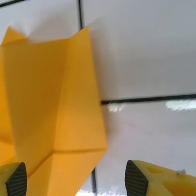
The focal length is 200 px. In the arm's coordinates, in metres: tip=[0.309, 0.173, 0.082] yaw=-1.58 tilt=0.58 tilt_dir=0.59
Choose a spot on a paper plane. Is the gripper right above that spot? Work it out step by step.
Paper plane: pixel (47, 117)
Going straight down, the gripper lands at: (103, 143)
Error right in the picture ≈ -0.043 m
Error up in the picture ≈ 0.021 m
Picture right, in the arm's axes = (cos(yaw), sin(yaw)) = (cos(-1.58), sin(-1.58)) = (-0.009, -1.000)
Picture up, in the arm's axes = (-sin(yaw), cos(yaw)) = (1.000, -0.009)
Move = error right × picture right + error up × picture up = -0.043 × (-0.009, -1.000) + 0.021 × (1.000, -0.009) = (0.021, 0.043) m
Target = tip + move = (0.309, 0.173) + (0.021, 0.043) = (0.330, 0.216) m
Length of the move = √(0.021² + 0.043²) = 0.048 m
Lined up (within 0.02 m)? 0.048 ≥ 0.02, so no
